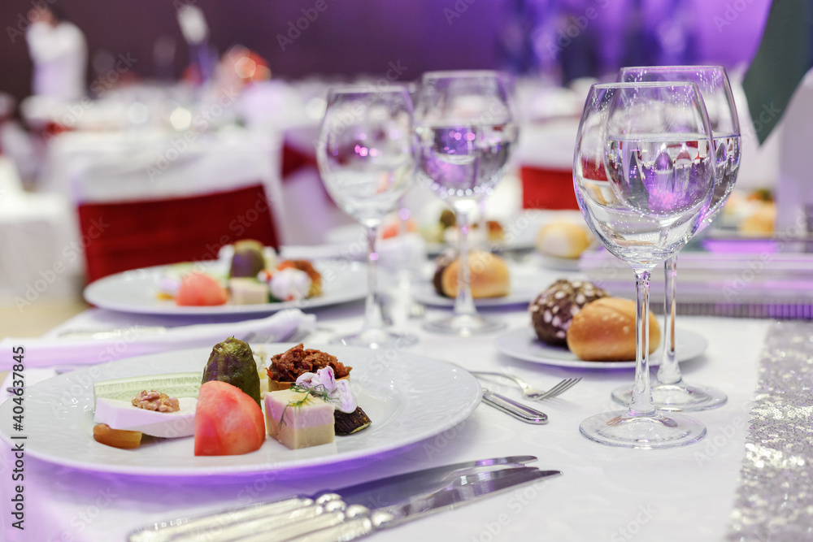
Prompt: How far away from the viewer does the silver fork @ [532, 390] sit?
Response: The camera is 897 millimeters from the silver fork @ [532, 390].

Prompt: Estimate the real-world distance between the sliced tomato @ [227, 421] and the silver fork @ [532, 390].
Response: Around 231 millimeters, point to point.

Prompt: Between the white dinner plate @ [148, 283] and the sliced tomato @ [227, 421], which is further from where the shot was taken?
Response: That's the white dinner plate.

Prompt: Checking: how far is the surface at [753, 318] from my camera right now?
Response: Approximately 1099 millimeters.

Prompt: Based on this photo, what's the distance between the white dinner plate @ [148, 283] and the bread roll @ [608, 331]?
Response: Roughly 526 millimeters in a straight line.

